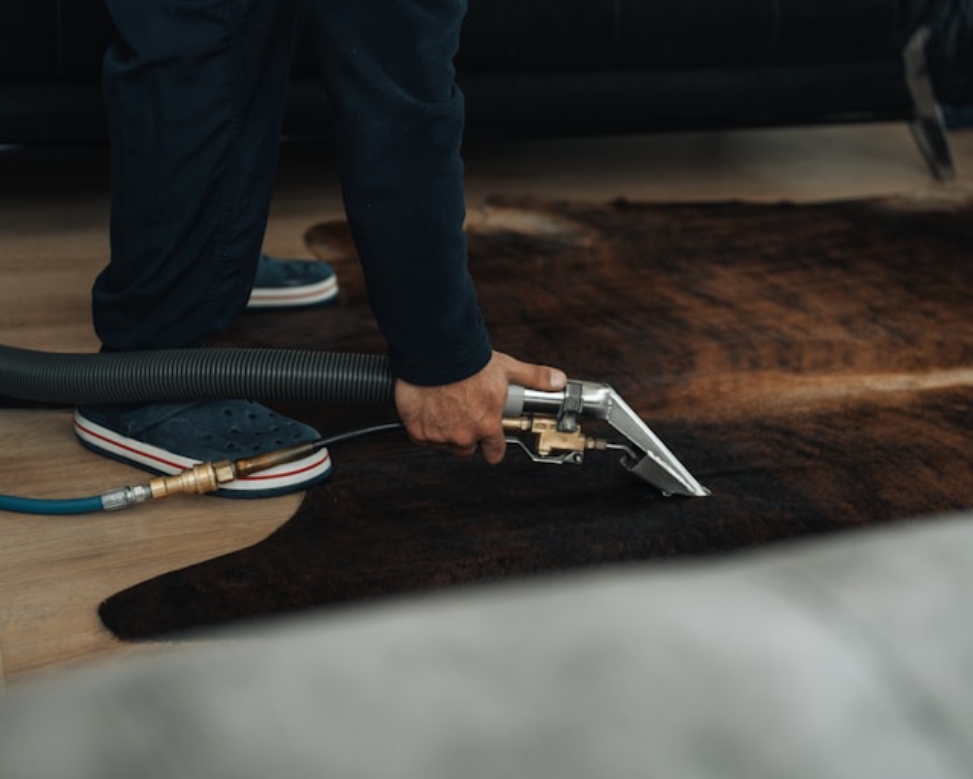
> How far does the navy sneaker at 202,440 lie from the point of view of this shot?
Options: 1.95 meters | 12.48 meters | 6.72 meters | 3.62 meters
1.95 meters
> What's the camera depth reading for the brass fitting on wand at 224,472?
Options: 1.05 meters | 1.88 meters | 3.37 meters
1.88 meters
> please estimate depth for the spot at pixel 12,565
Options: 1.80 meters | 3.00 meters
1.80 meters
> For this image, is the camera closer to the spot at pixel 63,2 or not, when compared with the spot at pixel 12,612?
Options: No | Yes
No
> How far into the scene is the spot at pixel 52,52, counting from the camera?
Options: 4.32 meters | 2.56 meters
2.56 meters
